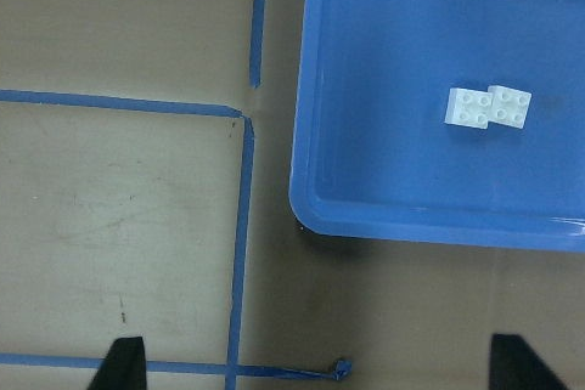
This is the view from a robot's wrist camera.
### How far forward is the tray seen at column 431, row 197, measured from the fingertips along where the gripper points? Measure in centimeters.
About 35.9 centimeters.

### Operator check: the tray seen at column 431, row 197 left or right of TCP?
Right.

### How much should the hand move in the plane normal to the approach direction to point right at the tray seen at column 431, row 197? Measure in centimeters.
Right: 12.7 centimeters; down: 3.7 centimeters.

